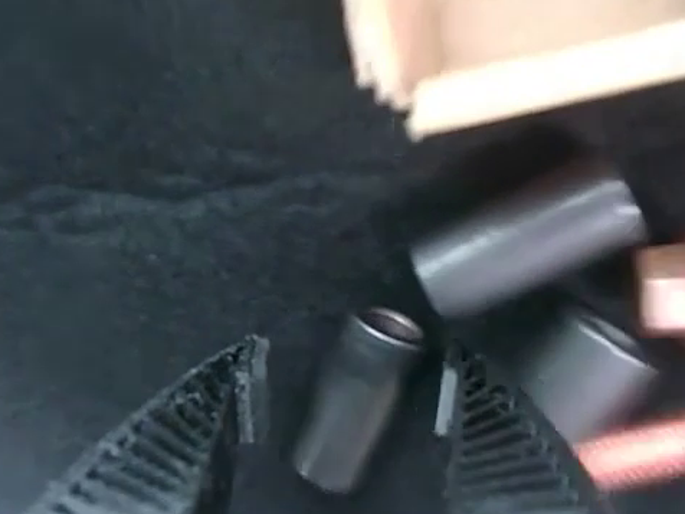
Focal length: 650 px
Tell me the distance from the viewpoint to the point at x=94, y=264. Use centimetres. Approximately 17 cm
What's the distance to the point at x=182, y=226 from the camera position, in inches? Approximately 6 in
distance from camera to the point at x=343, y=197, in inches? Approximately 6 in
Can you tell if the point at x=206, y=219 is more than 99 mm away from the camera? Yes
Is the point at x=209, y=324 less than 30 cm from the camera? Yes
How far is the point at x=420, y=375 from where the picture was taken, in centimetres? Approximately 15 cm
